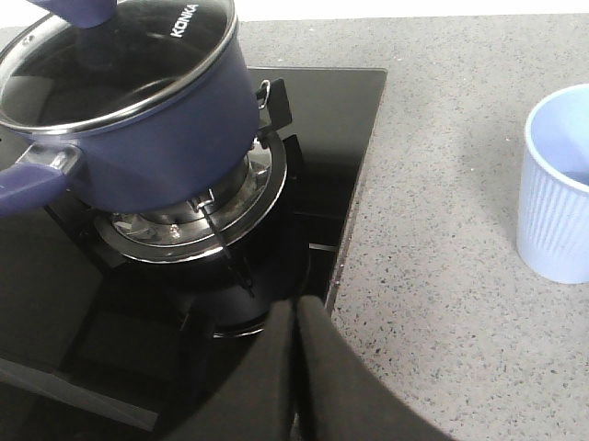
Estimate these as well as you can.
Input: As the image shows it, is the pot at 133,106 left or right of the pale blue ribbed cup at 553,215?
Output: Left
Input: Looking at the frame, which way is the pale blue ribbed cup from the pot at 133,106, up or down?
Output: Down
